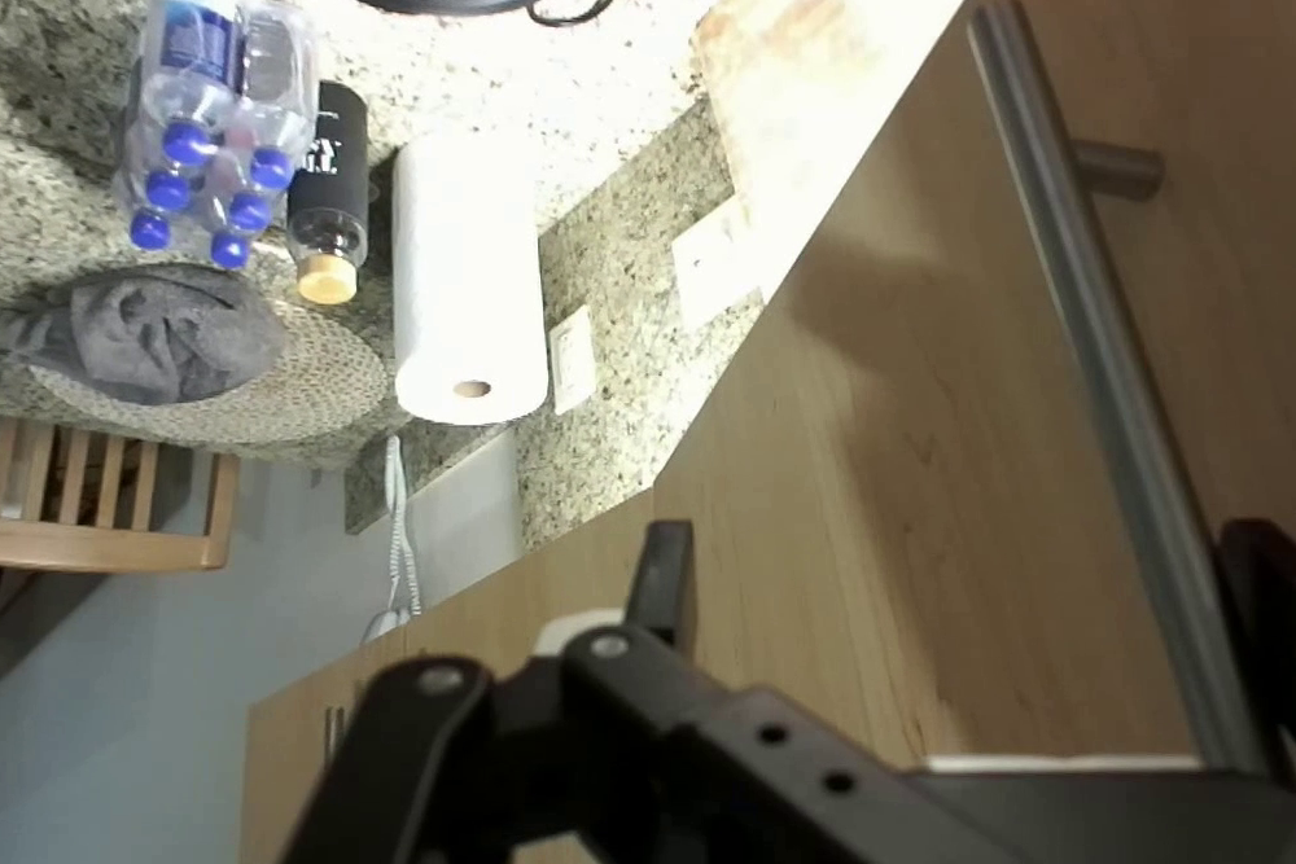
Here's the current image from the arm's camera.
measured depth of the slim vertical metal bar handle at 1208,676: 13.5 cm
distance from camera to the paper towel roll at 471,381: 101.7 cm
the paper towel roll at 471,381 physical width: 15.1 cm
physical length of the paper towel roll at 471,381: 32.4 cm
